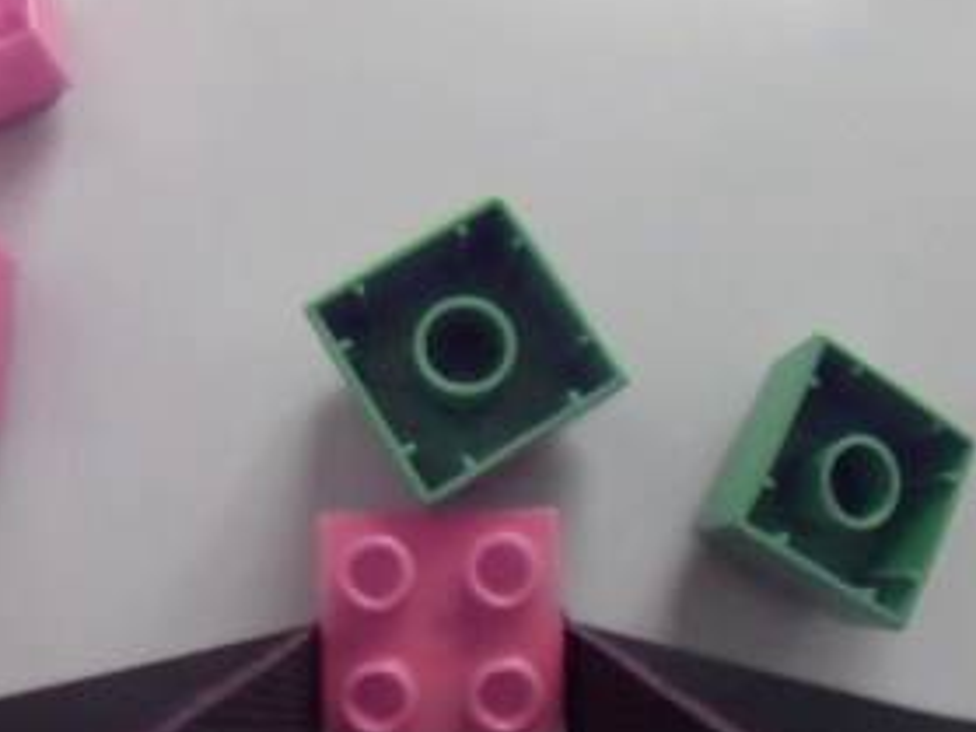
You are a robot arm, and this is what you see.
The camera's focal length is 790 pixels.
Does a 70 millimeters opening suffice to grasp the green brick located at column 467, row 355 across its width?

yes

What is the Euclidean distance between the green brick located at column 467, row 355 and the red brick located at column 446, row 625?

38 millimeters

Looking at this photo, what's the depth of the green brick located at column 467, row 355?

112 millimeters

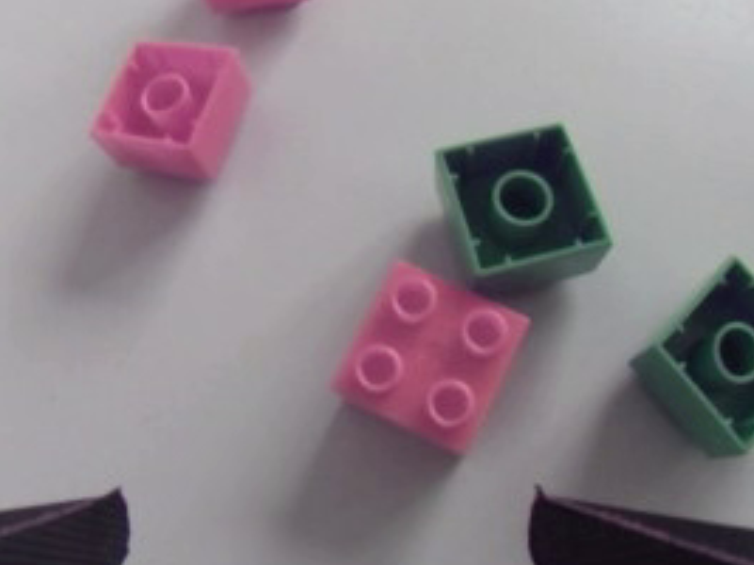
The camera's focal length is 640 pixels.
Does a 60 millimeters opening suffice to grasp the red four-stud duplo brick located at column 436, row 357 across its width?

yes

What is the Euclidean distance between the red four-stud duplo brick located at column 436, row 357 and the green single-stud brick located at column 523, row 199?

43 millimeters

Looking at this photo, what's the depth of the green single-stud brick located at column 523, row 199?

138 millimeters

